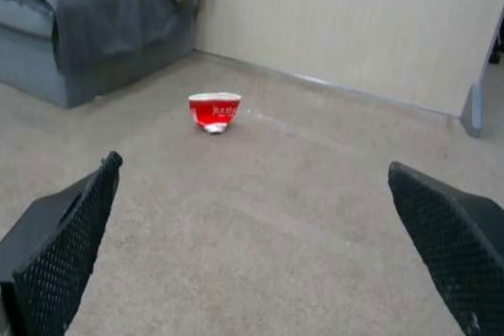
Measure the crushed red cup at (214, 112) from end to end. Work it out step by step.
Physical span ≈ 13.6 cm
Edge pixels: (192, 112), (236, 112)
Apparent span = 236 − 192 = 44 px
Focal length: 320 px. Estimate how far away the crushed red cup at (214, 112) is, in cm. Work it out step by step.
Distance = focal length × physical span ÷ apparent span = 320 × 13.6 ÷ 44 = 98.9 cm
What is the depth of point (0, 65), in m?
1.124
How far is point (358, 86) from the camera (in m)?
1.317
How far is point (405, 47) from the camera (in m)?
1.199
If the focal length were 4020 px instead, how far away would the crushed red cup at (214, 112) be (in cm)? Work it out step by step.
Distance = focal length × physical span ÷ apparent span = 4020 × 13.6 ÷ 44 = 1242.5 cm
